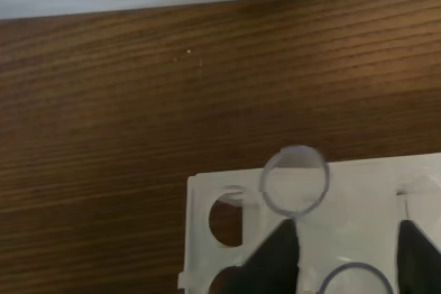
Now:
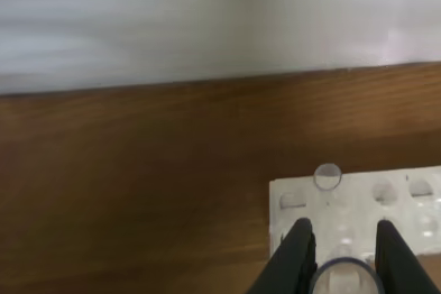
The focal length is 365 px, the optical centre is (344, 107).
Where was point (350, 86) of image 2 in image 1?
[356, 16]
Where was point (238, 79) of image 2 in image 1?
[187, 6]
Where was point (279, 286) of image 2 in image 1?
on the gripper
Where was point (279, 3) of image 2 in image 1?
out of view
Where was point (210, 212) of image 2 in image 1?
[135, 209]
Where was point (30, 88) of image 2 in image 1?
out of view
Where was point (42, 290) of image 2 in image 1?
out of view
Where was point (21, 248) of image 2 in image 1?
out of view
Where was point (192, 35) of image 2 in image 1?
out of view
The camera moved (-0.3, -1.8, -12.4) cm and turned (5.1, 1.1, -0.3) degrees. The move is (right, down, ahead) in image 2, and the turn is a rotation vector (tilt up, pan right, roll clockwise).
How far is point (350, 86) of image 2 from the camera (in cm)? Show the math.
Same point in image 1: (356, 16)
Lens distortion: small
Without the rotation = (356, 16) rotated by (-5.1, -1.1, 0.3) degrees = (349, 50)
Disparity in y = 50 − 86 = -36 px
Pixels from centre = 50 − 107 = -57 px
Depth = (focal length × move down − pixels from centre × move ahead) / disparity = (365 × (-1.8) − (-57) × (-12.4)) / (-36) = (-657 − 706.8) / (-36) = -1363.8 / (-36) = 37.9 cm
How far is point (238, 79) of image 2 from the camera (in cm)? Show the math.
Same point in image 1: (187, 6)
Lens distortion: small
Without the rotation = (187, 6) rotated by (-5.1, -1.1, 0.3) degrees = (182, 39)
Disparity in x = 182 − 238 = -56 px
Pixels from centre = 182 − 344 = -162 px
Depth = (focal length × move right − pixels from centre × move ahead) / disparity = (365 × (-0.3) − (-162) × (-12.4)) / (-56) = (-109.5 − 2008.8) / (-56) = -2118.3 / (-56) = 37.8 cm
